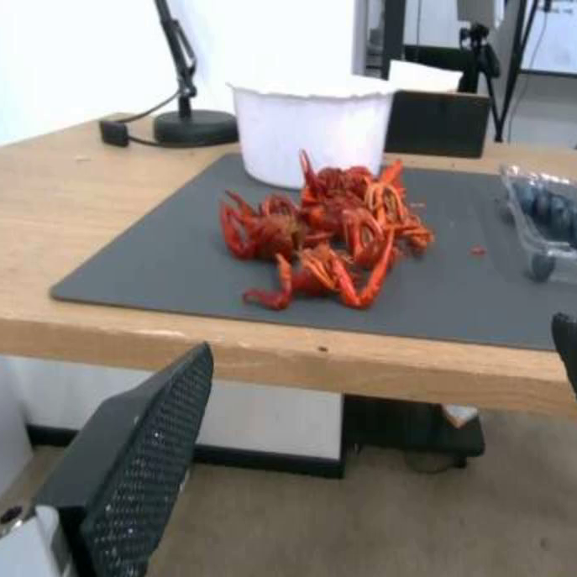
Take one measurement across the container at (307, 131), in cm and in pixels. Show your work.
Physical size: about 18.6 cm
Edge pixels: (239, 135), (386, 128)
Size in pixels = sqrt((386 - 239)^2 + (135 - 128)^2) = 147 px
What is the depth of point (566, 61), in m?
2.277
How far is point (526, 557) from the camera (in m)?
1.044
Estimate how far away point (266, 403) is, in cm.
114.3
